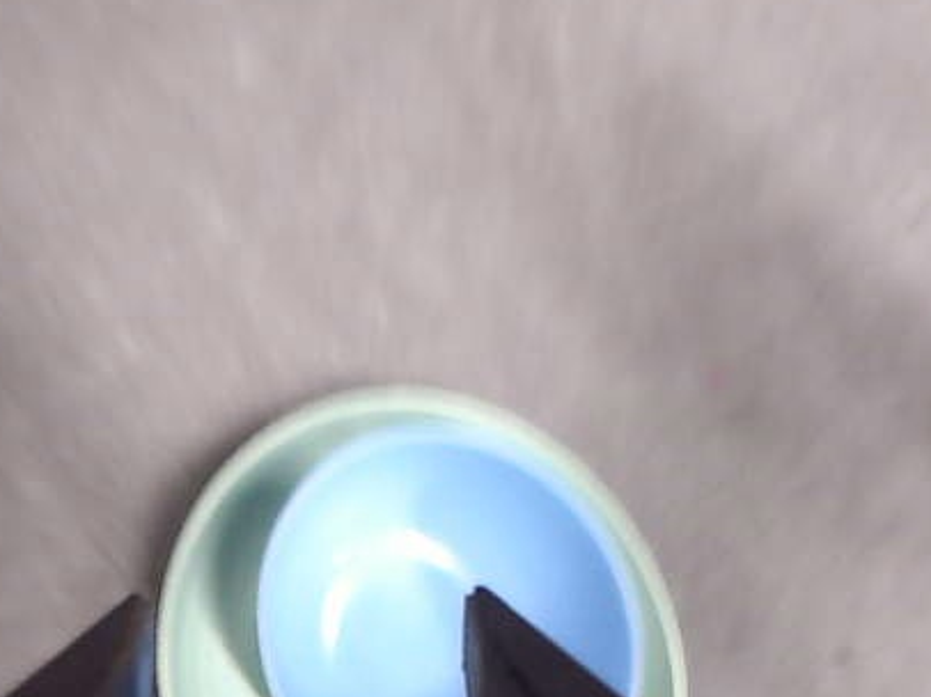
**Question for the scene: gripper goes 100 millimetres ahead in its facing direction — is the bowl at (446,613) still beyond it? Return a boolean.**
True

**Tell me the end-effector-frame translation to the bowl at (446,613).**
Go 0.052 metres to the right, 0.164 metres down and 0.250 metres forward.

